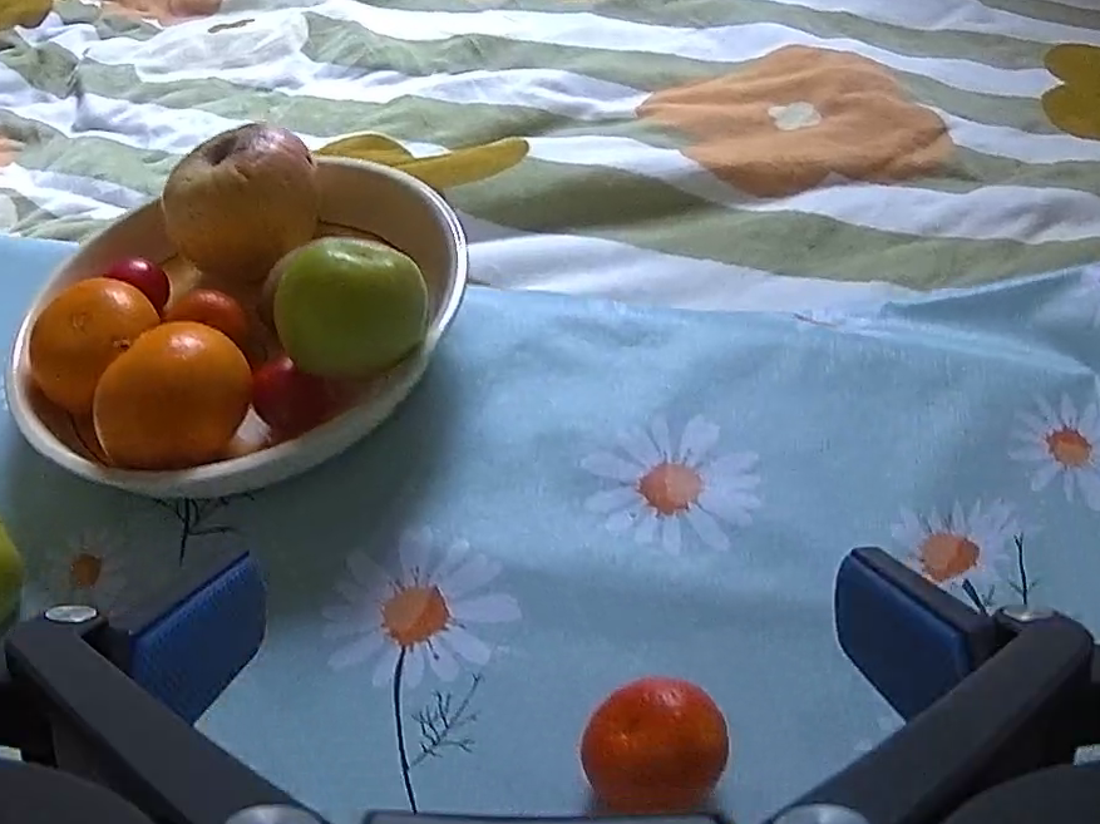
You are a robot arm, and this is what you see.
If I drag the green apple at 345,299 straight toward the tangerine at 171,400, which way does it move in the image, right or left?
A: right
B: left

B

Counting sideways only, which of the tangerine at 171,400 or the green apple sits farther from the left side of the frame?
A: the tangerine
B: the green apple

B

